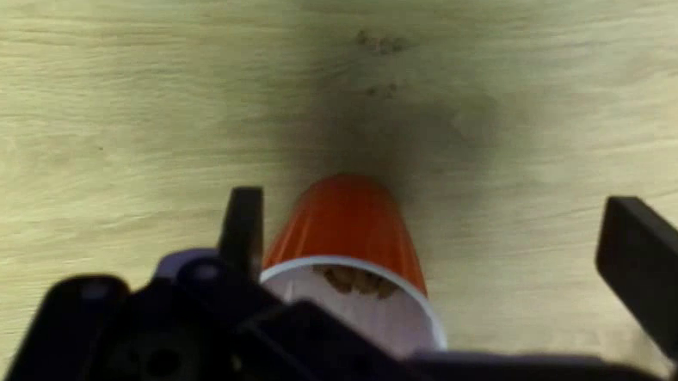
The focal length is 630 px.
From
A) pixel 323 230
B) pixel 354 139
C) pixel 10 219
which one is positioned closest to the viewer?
pixel 323 230

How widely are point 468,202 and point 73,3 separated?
0.25 metres

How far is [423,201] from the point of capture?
0.38 metres

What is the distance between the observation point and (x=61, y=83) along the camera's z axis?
1.193 ft

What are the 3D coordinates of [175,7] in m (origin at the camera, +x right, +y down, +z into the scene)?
(-0.090, -0.101, 0.337)

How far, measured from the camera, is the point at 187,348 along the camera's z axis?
115mm

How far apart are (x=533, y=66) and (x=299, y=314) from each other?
27.9 cm

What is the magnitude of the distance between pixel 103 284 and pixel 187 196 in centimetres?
29.1

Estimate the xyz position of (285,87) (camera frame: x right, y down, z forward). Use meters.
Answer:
(-0.031, -0.059, 0.355)

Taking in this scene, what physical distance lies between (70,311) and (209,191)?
294 mm

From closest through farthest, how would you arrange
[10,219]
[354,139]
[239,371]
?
[239,371] < [354,139] < [10,219]

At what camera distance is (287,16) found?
33.6cm

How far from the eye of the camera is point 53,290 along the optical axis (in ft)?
0.35

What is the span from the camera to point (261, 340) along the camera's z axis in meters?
0.09

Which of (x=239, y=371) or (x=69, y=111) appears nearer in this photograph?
(x=239, y=371)

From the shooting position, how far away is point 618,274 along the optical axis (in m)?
0.16

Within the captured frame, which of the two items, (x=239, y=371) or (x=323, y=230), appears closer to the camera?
(x=239, y=371)

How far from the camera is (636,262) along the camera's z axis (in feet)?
0.48

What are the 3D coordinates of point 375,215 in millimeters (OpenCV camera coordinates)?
(18, 12, 321)

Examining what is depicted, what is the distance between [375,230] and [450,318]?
5.92 inches

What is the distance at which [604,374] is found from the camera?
98mm

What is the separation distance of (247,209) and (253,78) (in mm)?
223

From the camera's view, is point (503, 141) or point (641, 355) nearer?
point (503, 141)
